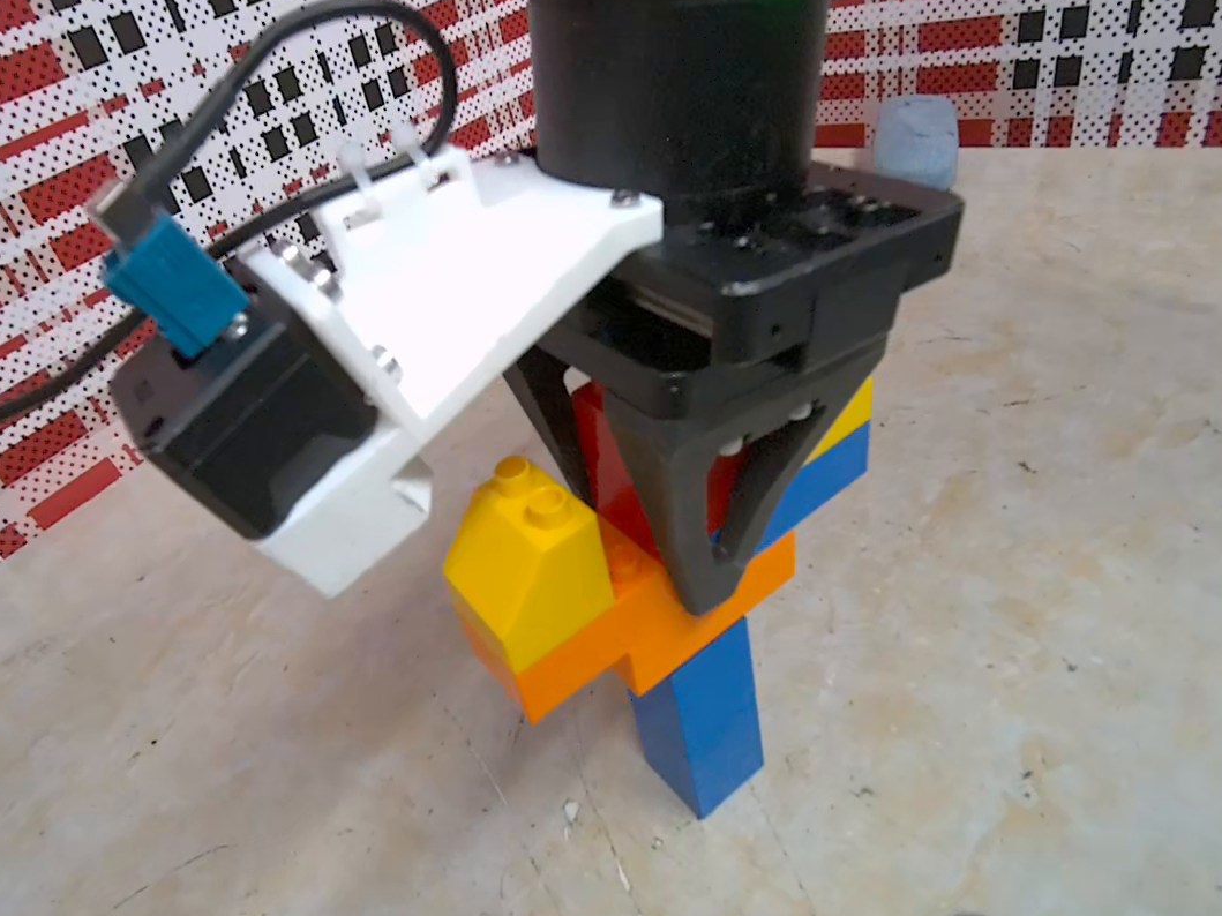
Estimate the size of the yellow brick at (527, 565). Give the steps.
Real size: about 3.8 cm
Edges: (471, 627), (583, 504)
Size in the image = sqrt((583 - 471)^2 + (627 - 504)^2) = 166 px
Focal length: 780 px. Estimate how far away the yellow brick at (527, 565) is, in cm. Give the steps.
Distance = focal length * real size / size in the image = 780 * 3.8 / 166 = 17.9 cm
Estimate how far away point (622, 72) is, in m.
0.14
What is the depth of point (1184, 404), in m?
0.37
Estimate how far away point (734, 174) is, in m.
0.14
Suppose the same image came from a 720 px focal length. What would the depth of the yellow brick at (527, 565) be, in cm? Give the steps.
Distance = focal length * real size / size in the image = 720 * 3.8 / 166 = 16.5 cm
